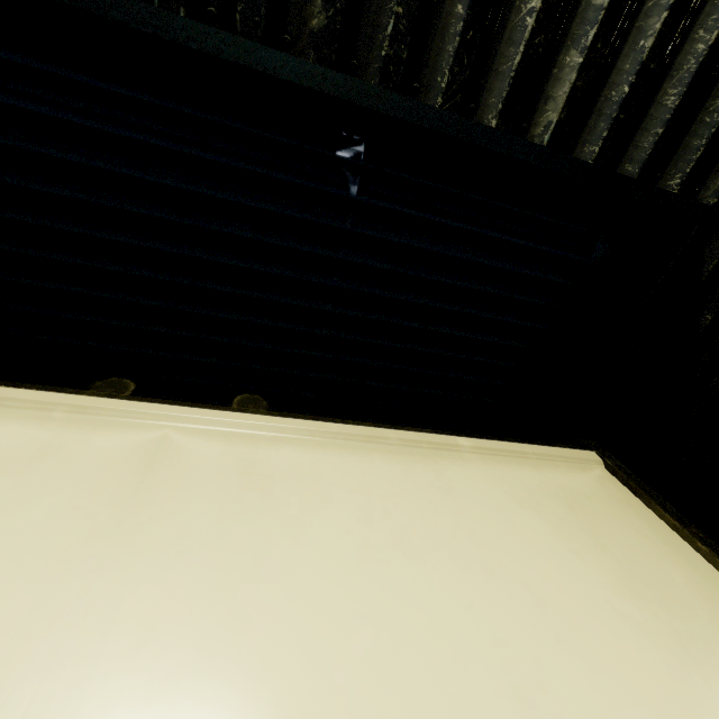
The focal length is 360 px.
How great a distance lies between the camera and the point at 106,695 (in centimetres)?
41

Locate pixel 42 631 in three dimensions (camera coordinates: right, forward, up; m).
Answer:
(-0.40, 0.45, -0.34)

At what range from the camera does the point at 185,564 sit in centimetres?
57

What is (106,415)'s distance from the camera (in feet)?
2.68

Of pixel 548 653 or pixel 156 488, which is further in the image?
pixel 156 488

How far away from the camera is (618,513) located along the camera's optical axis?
96 centimetres

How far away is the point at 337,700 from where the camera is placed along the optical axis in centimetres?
46

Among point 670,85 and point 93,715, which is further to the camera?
point 670,85

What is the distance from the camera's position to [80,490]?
2.10 feet

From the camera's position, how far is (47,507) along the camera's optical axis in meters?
0.60

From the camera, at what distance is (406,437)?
1.01 m

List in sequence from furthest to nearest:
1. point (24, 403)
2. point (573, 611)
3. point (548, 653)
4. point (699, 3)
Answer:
point (699, 3) > point (24, 403) > point (573, 611) > point (548, 653)

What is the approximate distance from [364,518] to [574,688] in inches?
16.1

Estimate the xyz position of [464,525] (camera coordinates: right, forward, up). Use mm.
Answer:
(231, 791, -364)

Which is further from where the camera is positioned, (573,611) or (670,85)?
(670,85)

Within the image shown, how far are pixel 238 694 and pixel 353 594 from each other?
0.20 m

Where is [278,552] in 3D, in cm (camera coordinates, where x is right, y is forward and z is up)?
(-14, 63, -34)

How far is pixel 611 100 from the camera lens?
98cm

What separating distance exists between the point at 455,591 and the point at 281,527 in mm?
334

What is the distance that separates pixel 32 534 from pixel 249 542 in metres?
0.33

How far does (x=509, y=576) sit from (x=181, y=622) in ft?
1.89

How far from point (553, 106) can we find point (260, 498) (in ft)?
4.02

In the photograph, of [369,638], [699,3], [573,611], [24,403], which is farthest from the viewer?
[699,3]
